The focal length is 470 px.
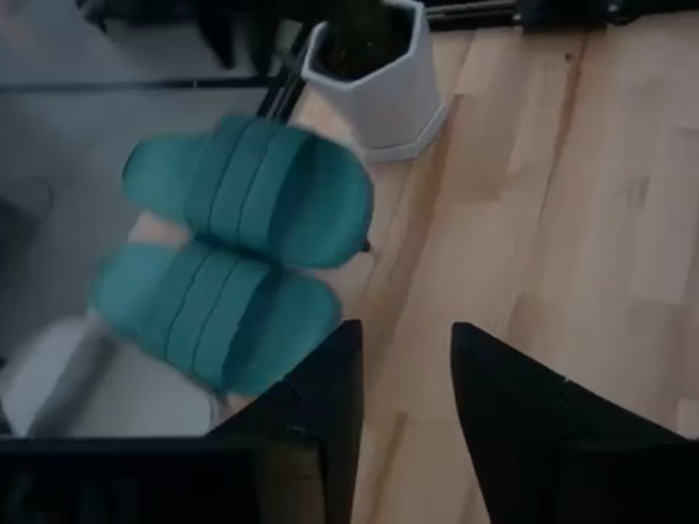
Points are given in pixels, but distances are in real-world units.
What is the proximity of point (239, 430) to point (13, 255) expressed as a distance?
2.842 m

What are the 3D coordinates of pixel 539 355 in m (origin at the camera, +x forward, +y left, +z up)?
(0.423, -0.174, -0.086)

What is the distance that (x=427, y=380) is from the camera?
1.495 feet

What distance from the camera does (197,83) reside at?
2442mm

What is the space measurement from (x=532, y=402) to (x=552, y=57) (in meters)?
0.616

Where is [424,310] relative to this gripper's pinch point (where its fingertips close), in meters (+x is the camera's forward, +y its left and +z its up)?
(0.382, -0.065, -0.031)

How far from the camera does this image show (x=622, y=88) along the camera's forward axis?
1.683 ft

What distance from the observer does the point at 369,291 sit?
529 mm

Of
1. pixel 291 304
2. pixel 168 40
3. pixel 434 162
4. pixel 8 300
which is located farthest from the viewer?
pixel 168 40

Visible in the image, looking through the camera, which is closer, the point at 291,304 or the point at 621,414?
the point at 621,414

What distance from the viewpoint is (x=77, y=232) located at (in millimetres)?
2254

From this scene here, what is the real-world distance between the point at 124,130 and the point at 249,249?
2528 millimetres

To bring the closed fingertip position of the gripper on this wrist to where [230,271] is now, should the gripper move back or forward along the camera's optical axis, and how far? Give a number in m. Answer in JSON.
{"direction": "forward", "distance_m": 0.235}

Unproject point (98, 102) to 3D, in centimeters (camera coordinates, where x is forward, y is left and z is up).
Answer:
(275.7, 144.9, 92.1)

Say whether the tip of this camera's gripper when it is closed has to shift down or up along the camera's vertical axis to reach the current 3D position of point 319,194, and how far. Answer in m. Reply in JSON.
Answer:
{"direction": "up", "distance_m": 0.070}

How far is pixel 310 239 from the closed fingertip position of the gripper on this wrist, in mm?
244

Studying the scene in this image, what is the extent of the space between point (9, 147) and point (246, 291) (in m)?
3.376

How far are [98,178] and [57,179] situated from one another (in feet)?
1.058

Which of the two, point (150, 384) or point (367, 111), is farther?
point (367, 111)

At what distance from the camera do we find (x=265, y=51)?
33.0 cm

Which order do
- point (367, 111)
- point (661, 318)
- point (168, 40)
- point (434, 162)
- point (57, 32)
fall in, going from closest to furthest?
point (661, 318) → point (367, 111) → point (434, 162) → point (168, 40) → point (57, 32)

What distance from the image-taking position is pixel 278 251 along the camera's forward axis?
34.7 cm

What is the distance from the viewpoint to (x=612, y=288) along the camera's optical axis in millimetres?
423

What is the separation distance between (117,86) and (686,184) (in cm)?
301.6

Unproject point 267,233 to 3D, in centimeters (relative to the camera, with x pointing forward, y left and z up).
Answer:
(33.6, 5.8, 2.0)

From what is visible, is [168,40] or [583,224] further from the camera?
[168,40]

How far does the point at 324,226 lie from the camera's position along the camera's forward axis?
1.134 feet
